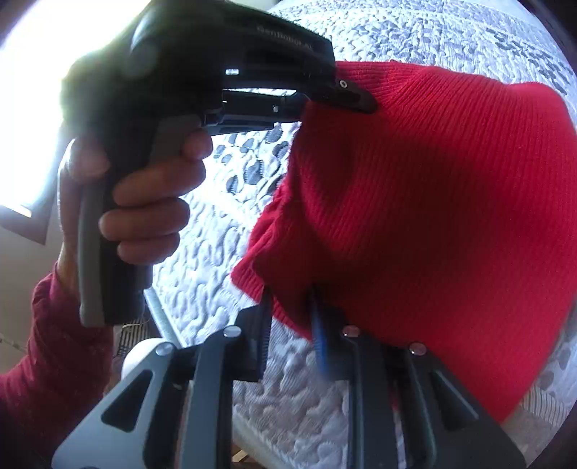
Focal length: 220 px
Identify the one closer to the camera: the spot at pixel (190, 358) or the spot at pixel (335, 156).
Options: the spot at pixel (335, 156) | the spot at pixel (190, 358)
the spot at pixel (190, 358)
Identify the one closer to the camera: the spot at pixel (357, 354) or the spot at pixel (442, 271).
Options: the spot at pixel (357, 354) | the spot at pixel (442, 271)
the spot at pixel (357, 354)
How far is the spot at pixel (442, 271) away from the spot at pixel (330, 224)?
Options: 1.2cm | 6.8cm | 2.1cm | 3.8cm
6.8cm
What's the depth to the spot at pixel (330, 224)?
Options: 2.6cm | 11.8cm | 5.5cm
11.8cm
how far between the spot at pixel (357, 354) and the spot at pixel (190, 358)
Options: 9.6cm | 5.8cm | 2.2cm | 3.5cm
5.8cm
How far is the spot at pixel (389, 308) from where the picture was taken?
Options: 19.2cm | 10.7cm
10.7cm
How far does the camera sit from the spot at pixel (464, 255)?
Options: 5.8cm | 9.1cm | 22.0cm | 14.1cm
9.1cm
